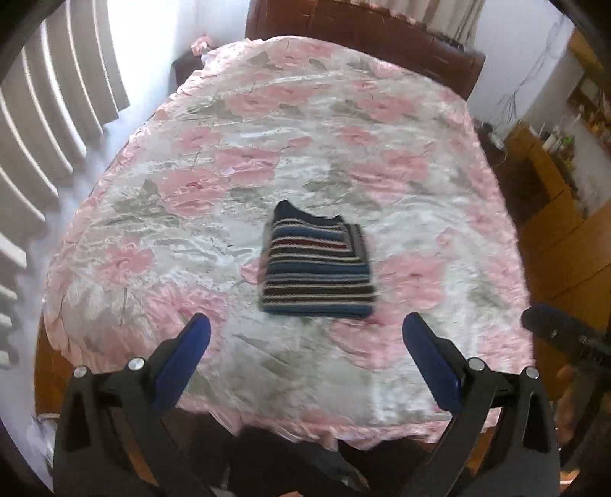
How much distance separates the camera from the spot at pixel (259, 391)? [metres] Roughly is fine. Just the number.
0.46

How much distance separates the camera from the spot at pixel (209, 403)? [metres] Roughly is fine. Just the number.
0.43

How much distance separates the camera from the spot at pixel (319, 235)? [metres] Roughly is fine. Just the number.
0.65

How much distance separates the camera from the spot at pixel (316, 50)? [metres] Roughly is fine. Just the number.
1.00

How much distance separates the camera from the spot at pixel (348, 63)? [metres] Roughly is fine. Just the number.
1.02

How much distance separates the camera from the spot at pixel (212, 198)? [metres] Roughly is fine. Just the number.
0.65

